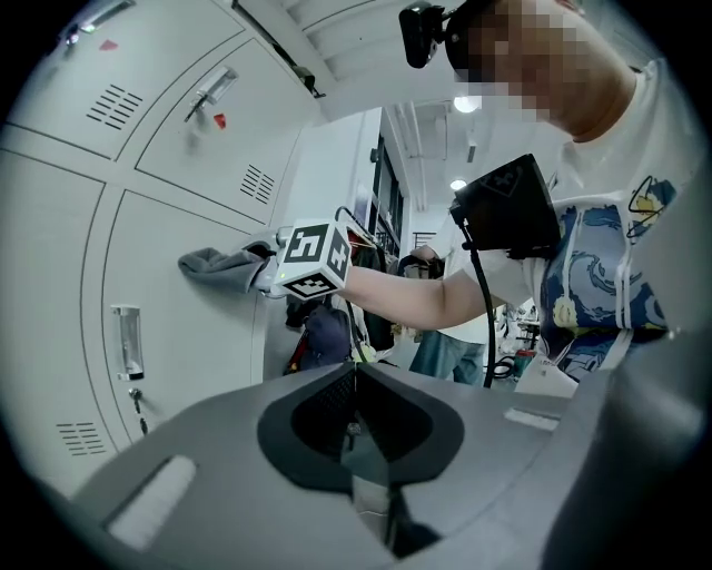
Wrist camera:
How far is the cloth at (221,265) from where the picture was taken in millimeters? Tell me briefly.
201mm from the camera.
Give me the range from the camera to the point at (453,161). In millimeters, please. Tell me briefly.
Depth: 3931mm.
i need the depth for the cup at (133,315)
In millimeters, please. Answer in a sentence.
I'd need a view that shows the cup, and this one doesn't.
